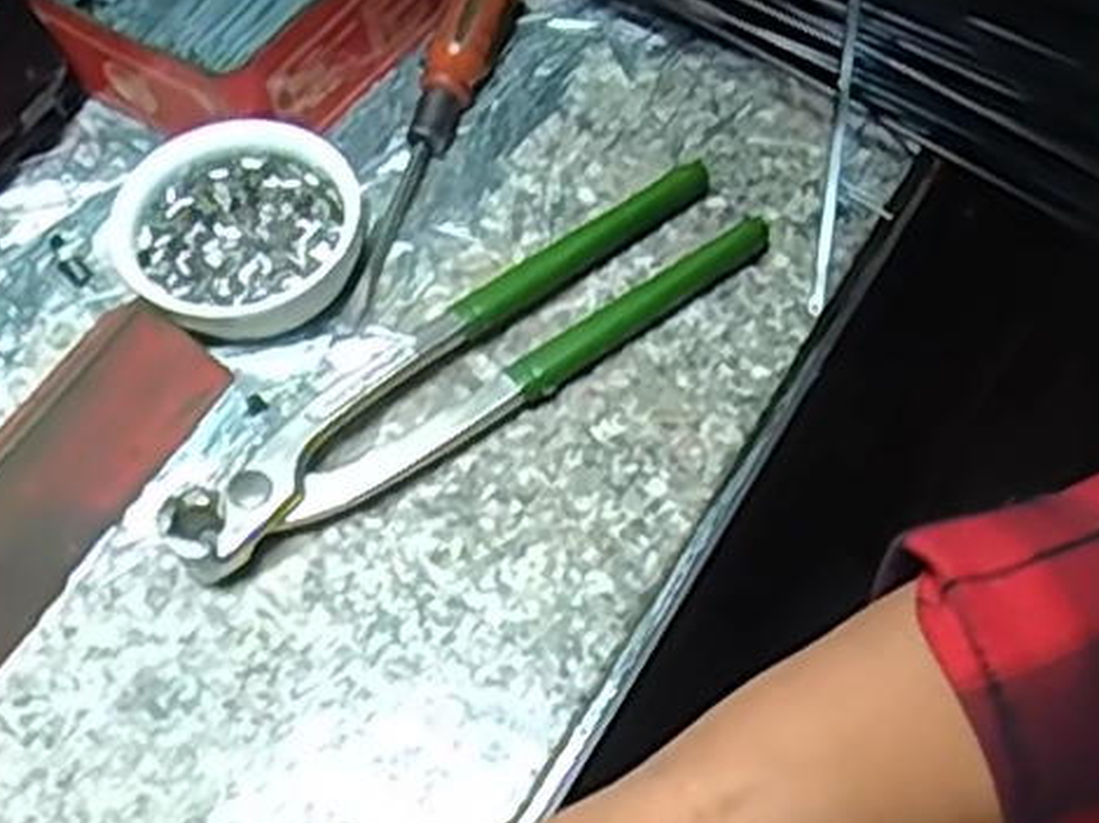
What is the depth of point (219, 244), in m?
0.400
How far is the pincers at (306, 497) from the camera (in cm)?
39.9
